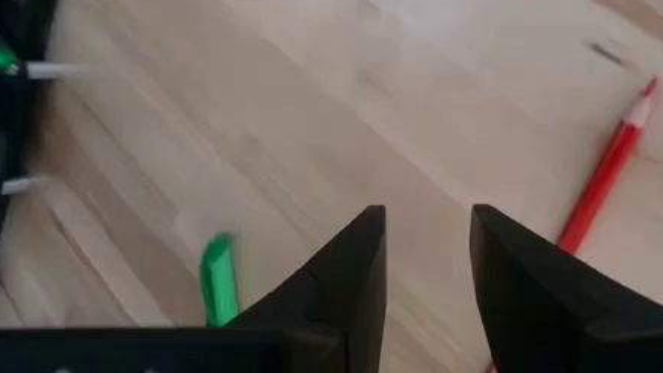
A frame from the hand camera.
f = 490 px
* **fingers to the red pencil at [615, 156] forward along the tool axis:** 5.3 centimeters
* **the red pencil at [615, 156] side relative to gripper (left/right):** Right
